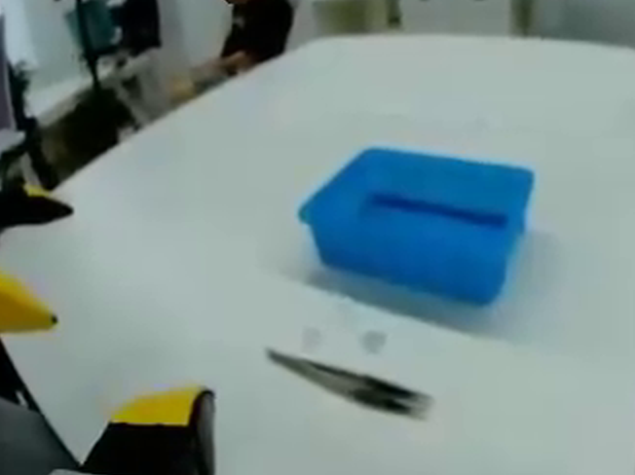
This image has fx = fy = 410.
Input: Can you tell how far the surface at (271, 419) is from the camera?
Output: Around 0.257 metres.
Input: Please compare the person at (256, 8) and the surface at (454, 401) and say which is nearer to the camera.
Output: The surface at (454, 401), I think.
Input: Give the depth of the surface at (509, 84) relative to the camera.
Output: The depth is 0.616 metres.
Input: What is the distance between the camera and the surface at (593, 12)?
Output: Roughly 1.011 metres from the viewpoint.
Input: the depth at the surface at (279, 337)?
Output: Estimated at 0.312 metres.
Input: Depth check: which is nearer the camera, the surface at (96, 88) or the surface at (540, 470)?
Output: Should be the surface at (540, 470).
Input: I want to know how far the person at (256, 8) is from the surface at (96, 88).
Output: I'd say 0.855 metres.
